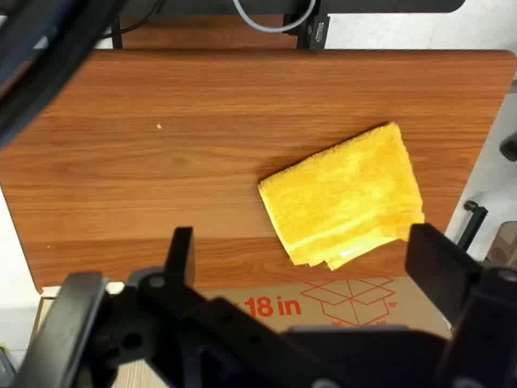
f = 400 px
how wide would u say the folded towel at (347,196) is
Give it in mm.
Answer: 186 mm
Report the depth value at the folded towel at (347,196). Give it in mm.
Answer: 507 mm
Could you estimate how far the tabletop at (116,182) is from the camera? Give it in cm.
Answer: 48.7 cm
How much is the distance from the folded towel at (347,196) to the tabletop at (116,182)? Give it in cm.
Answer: 29.1 cm
